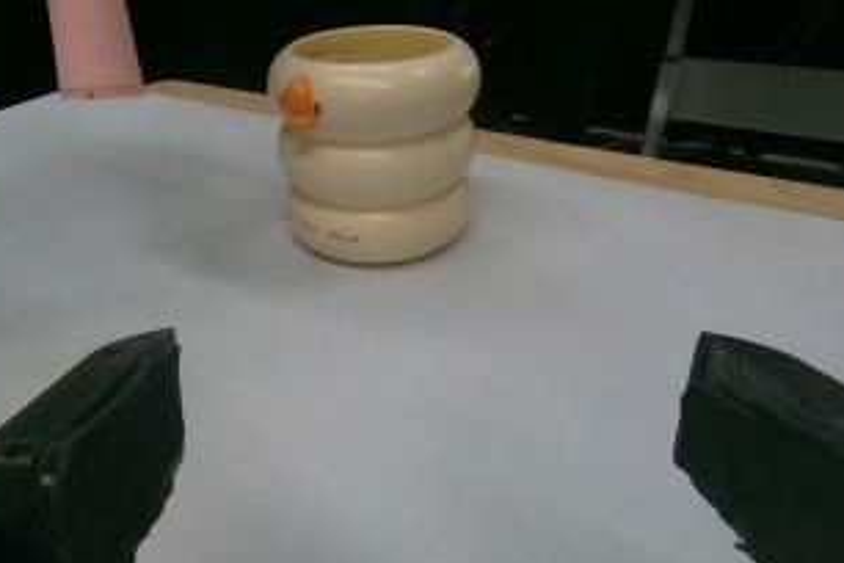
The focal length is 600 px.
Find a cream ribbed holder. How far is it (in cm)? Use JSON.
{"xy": [370, 84], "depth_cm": 25.6}
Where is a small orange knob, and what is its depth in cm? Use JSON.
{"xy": [302, 109], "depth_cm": 26.3}
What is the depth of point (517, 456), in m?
0.209
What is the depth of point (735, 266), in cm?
29.6
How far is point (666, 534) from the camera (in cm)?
18.2
